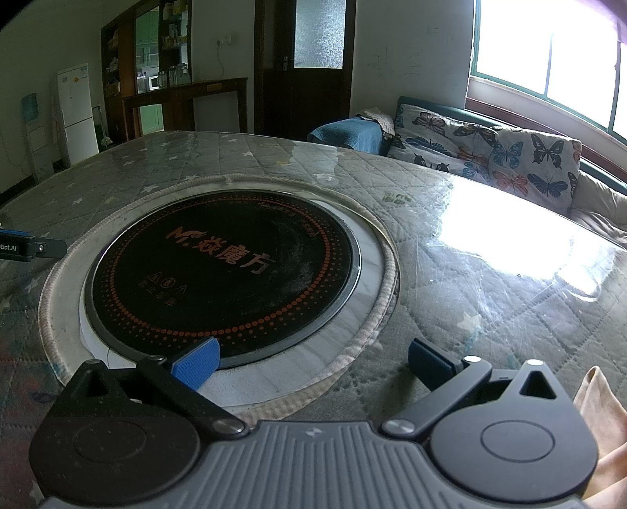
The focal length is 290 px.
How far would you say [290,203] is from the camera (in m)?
0.310

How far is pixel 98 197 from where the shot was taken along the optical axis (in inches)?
12.89

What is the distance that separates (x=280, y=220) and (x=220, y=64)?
8.803 ft

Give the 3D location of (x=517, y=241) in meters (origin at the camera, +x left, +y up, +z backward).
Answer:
(-0.226, 0.033, -0.266)

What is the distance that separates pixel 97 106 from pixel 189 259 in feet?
15.544

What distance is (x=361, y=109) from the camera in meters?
1.788

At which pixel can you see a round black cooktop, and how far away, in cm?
(223, 269), 21.9 cm

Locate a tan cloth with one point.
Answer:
(598, 395)

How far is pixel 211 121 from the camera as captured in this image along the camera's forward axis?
2409 mm

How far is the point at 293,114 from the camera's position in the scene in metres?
2.271

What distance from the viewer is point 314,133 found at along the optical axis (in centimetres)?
119.1

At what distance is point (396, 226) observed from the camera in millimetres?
272

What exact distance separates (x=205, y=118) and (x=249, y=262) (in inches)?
111.33

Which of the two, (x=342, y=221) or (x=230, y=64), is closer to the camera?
(x=342, y=221)

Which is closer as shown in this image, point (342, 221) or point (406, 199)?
point (342, 221)

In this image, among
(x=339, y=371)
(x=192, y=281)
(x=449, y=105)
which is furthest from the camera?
(x=449, y=105)

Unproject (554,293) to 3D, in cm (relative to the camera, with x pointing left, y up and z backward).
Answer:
(-22.1, -2.0, -20.0)

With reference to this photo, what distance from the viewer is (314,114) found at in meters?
2.167

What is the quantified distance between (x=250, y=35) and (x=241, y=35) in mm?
96
